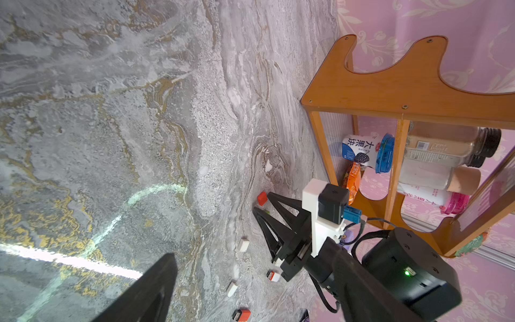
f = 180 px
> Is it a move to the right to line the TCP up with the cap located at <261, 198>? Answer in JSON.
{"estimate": true}
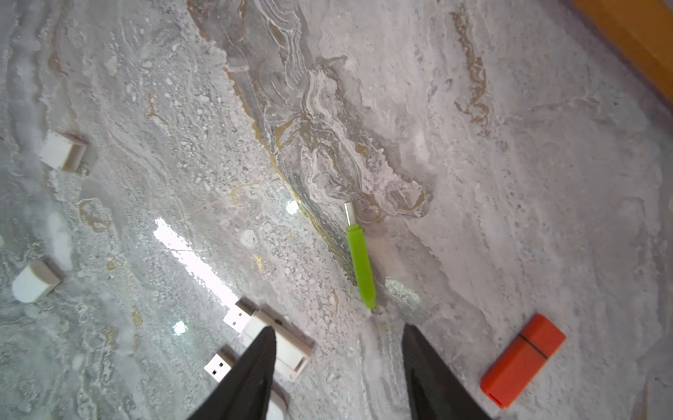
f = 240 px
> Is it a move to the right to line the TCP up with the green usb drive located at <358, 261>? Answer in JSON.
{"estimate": true}
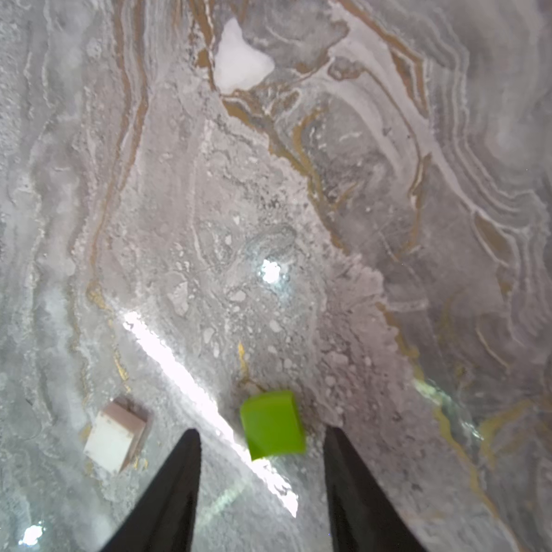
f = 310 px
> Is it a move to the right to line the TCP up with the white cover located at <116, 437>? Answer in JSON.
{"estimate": false}
